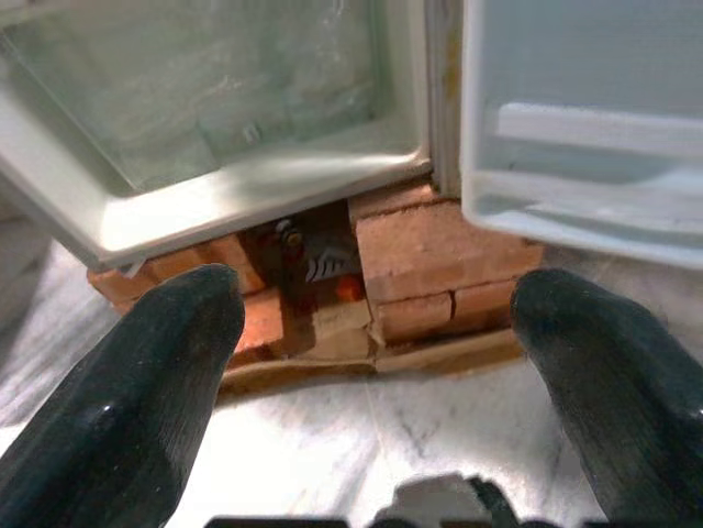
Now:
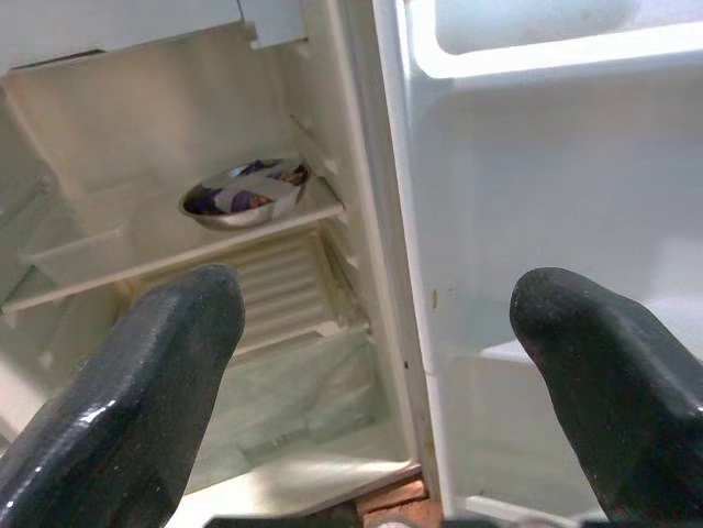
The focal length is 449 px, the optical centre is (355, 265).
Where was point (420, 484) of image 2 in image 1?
[427, 189]
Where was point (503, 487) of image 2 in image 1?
[563, 84]
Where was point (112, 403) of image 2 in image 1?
on the gripper
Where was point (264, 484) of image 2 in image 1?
[234, 181]
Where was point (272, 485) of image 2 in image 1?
[245, 182]
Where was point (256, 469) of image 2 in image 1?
[225, 167]
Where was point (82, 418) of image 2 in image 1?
on the gripper
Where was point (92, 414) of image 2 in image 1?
on the gripper
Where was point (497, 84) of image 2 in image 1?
out of view
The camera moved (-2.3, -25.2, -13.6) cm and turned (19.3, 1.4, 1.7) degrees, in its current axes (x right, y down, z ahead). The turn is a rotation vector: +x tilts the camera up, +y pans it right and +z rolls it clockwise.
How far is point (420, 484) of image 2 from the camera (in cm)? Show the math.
In image 1: (427, 189)
Lens distortion: small
Corrected for the turn = (427, 189) rotated by (-19.3, -1.4, -1.7) degrees = (416, 340)
Parallax in y = 340 - 484 = -144 px
Pixels from centre = 340 - 265 = 75 px
Depth = (focal length * move down - pixels from centre * move ahead) / parallax = (449 * (-25.2) - 75 * (-13.6)) / (-144) = (-11314.8 - (-1020)) / (-144) = -10294.8 / (-144) = 71.5 cm
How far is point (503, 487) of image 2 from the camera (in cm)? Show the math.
In image 1: (563, 84)
Lens distortion: small
Corrected for the turn = (563, 84) rotated by (-19.3, -1.4, -1.7) degrees = (532, 240)
Parallax in y = 240 - 487 = -247 px
Pixels from centre = 240 - 265 = -25 px
Depth = (focal length * move down - pixels from centre * move ahead) / parallax = (449 * (-25.2) - (-25) * (-13.6)) / (-247) = (-11314.8 - 340) / (-247) = -11654.8 / (-247) = 47.2 cm
